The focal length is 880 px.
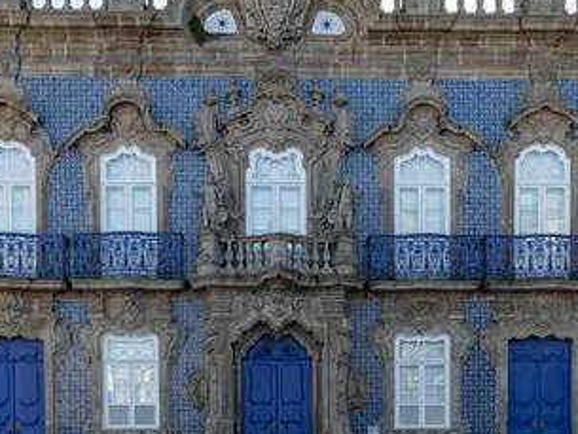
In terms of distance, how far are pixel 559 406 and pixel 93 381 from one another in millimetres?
7592

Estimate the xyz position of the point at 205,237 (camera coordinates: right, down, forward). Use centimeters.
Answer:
(-131, 33, 1391)

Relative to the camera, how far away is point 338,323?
1404 centimetres

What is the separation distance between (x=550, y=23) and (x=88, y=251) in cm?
836

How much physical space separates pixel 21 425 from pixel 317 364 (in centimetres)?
489

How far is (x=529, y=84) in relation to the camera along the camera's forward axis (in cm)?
1473

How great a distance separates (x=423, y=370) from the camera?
14563 mm

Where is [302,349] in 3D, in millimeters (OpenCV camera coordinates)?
(210, 2125, 14297)

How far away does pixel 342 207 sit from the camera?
551 inches

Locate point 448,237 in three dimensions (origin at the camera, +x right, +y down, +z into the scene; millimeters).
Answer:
(2572, 333, 14401)

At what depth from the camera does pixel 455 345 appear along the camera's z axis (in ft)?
47.7

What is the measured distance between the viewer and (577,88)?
1474 centimetres

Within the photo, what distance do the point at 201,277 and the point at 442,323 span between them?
3.99 meters

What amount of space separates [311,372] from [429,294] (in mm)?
2280

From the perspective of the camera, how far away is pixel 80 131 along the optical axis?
14.3 meters

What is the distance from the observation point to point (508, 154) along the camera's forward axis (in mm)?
14613

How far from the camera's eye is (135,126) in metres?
14.4

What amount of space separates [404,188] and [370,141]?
98 centimetres
